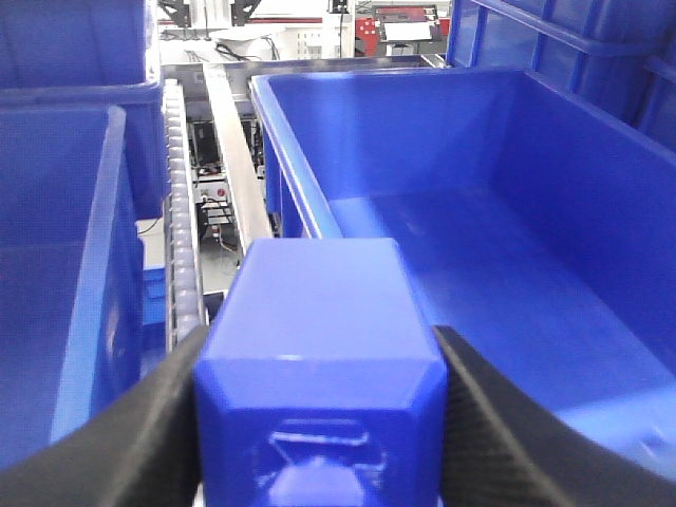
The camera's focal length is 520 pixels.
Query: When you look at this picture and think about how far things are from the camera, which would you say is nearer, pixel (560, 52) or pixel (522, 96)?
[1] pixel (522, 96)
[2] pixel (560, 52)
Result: [1]
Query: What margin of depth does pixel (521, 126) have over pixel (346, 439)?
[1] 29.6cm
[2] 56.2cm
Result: [2]
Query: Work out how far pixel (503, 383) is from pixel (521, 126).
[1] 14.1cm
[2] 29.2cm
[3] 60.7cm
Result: [3]
